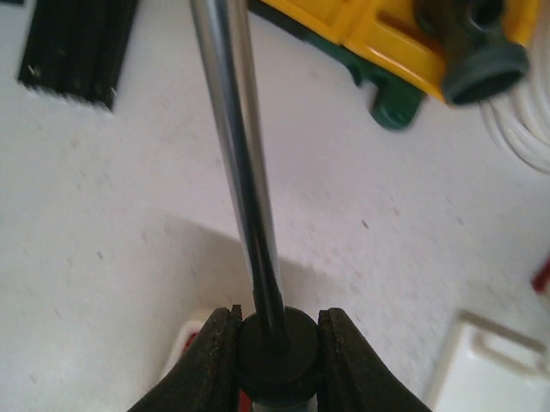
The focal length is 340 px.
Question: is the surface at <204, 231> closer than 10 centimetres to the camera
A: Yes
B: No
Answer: B

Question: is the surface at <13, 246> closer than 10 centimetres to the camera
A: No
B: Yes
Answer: A

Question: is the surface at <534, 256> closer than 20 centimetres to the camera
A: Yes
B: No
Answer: B

